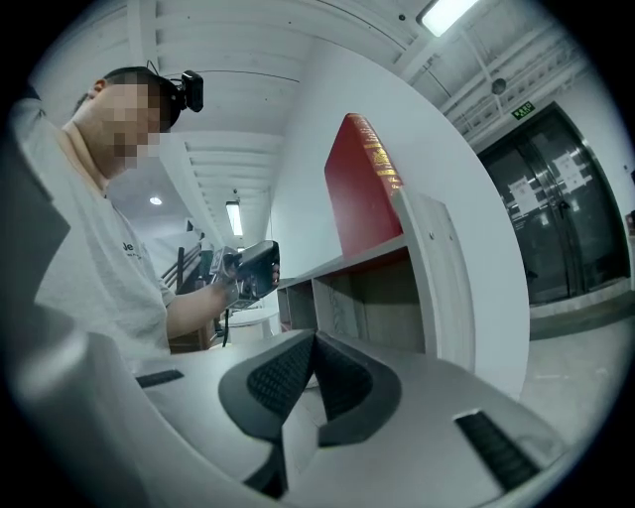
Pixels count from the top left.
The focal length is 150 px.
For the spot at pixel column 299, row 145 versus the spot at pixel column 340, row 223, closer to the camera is the spot at pixel column 340, row 223.
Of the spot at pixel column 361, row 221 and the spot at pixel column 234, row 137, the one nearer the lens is the spot at pixel column 361, row 221.
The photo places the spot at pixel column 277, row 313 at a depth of 55.2 inches.
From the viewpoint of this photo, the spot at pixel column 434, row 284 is 4.4 inches away.
